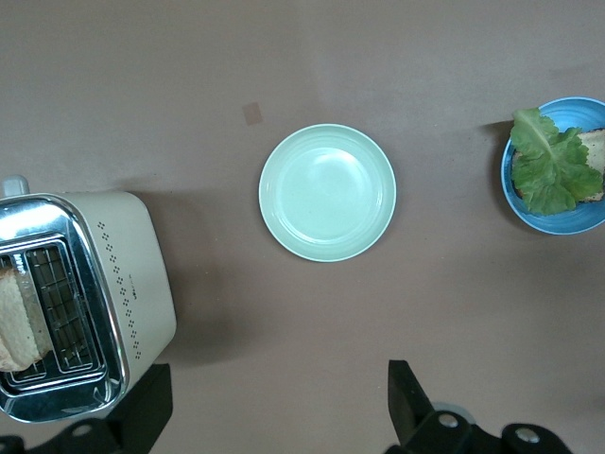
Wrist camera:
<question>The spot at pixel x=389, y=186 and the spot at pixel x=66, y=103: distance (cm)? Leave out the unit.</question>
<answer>49.1</answer>
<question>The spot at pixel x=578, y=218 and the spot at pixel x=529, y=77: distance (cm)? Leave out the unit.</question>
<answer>22.3</answer>
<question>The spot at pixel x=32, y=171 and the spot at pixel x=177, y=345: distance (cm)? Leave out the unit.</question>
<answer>34.3</answer>
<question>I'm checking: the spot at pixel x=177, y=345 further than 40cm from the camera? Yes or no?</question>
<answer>yes</answer>
